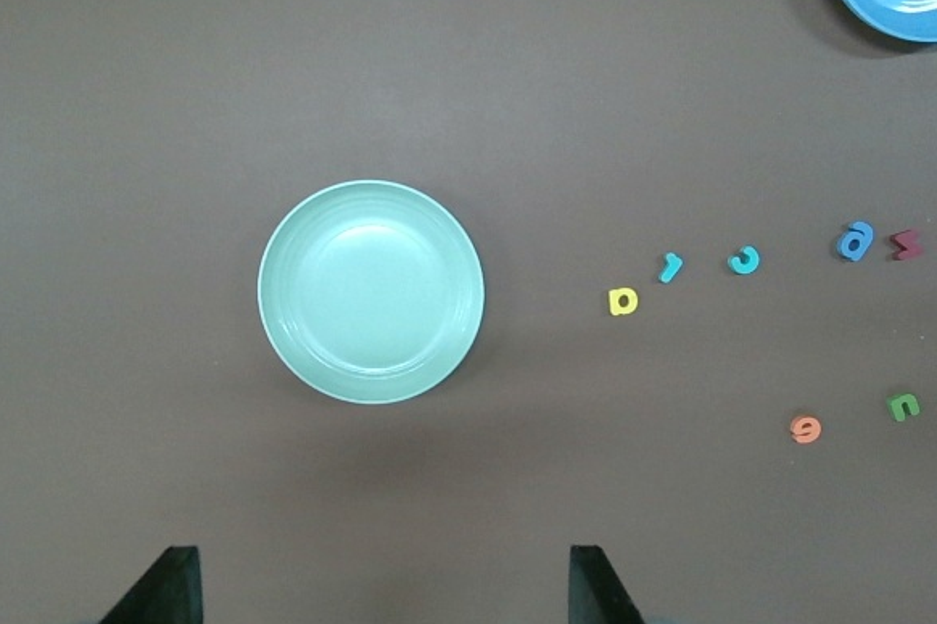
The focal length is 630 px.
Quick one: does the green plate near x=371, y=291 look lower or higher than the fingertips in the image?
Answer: higher
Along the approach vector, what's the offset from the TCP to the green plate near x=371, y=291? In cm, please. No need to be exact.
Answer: 41 cm
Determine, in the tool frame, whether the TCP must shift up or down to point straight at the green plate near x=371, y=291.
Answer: up
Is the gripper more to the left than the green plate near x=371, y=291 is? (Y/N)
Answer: N
